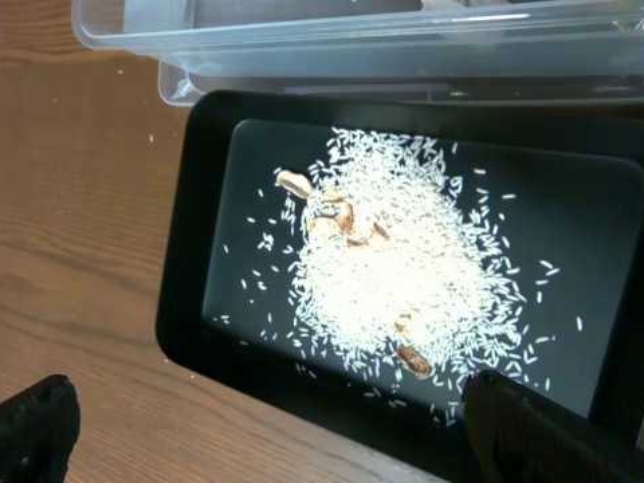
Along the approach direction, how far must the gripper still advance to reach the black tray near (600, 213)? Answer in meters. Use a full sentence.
In the pointing direction, the distance still to close between the jaws and the black tray near (600, 213) is 0.133 m.

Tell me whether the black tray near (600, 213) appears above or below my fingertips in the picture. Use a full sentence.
In the picture, the black tray near (600, 213) is above the fingertips.

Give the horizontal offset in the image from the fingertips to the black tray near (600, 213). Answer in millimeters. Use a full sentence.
The left/right displacement of the black tray near (600, 213) relative to the tool tip is 170 mm right.

